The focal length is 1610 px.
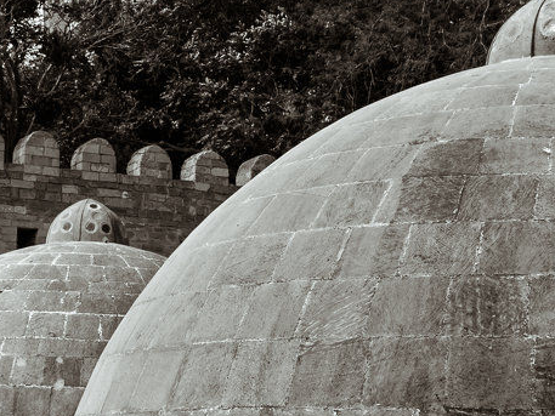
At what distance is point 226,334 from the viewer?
34.9ft

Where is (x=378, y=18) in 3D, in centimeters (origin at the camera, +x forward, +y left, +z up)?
(3612, -226, 425)

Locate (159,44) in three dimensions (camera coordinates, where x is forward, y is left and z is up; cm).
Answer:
(4153, 303, 422)

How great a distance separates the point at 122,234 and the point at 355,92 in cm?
1172

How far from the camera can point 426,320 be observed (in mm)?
9756

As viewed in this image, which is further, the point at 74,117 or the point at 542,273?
the point at 74,117

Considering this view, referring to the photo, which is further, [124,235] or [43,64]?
[43,64]

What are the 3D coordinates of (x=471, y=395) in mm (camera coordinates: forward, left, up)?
(9412, -1140, -1105)

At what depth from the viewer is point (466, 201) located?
10.4 metres

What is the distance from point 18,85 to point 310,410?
3181cm

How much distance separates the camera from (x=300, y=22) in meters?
41.4

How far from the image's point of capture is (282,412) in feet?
32.5

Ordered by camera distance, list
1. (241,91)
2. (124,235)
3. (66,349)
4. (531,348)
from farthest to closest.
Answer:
(241,91)
(124,235)
(66,349)
(531,348)

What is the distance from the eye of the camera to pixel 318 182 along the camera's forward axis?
11.4 m

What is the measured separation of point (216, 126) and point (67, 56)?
4.34m

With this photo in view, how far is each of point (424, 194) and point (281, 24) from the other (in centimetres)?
3097

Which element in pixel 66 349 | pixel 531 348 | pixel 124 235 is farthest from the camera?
pixel 124 235

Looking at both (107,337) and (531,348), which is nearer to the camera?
(531,348)

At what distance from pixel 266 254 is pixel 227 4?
3276 centimetres

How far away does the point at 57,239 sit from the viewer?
1042 inches

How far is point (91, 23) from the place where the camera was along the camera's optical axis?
4193 centimetres

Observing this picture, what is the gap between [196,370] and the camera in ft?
35.0

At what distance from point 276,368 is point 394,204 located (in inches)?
53.9
